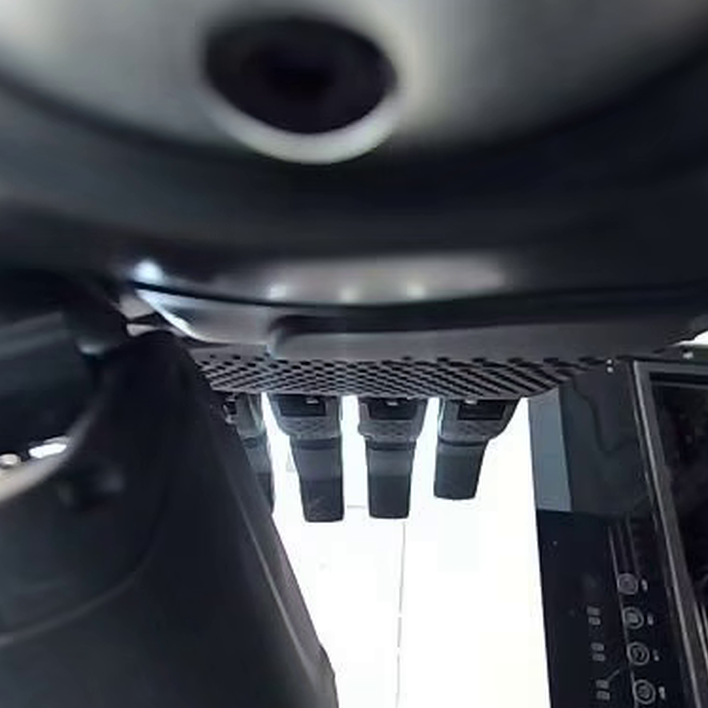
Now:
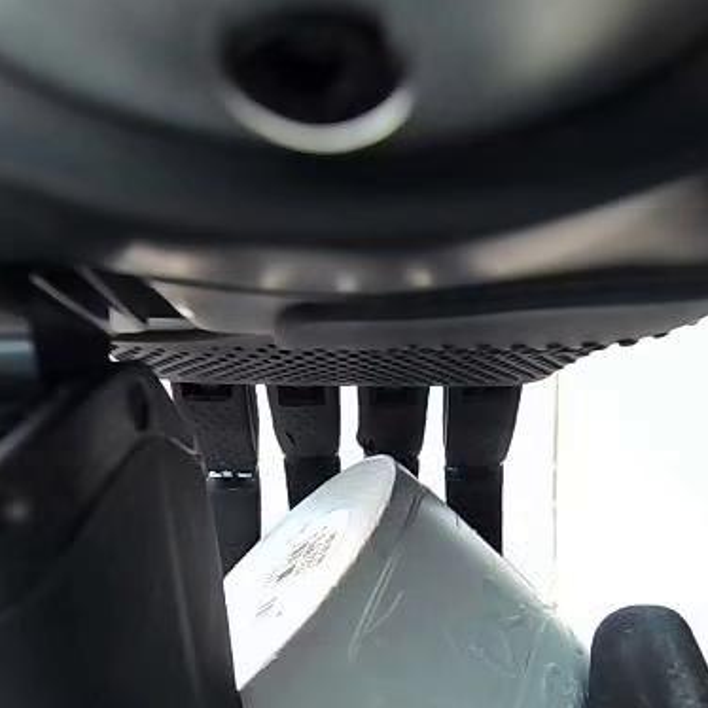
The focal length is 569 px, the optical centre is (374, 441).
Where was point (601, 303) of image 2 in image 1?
on the gripper
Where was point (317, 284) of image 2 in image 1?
on the gripper
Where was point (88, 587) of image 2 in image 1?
on the gripper
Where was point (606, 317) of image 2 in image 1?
on the gripper
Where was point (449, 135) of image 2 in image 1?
on the gripper
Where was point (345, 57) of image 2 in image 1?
on the gripper
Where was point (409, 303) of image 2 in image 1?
on the gripper
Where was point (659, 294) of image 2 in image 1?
on the gripper
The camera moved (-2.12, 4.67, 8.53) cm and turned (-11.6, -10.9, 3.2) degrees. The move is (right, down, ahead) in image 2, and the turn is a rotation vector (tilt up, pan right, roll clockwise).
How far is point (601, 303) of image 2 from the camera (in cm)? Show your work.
Match in image 1: it moves with the camera, so can't triangulate
Depth ≈ 6.0 cm
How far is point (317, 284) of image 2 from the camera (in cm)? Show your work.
Match in image 1: it moves with the camera, so can't triangulate
Depth ≈ 5.7 cm
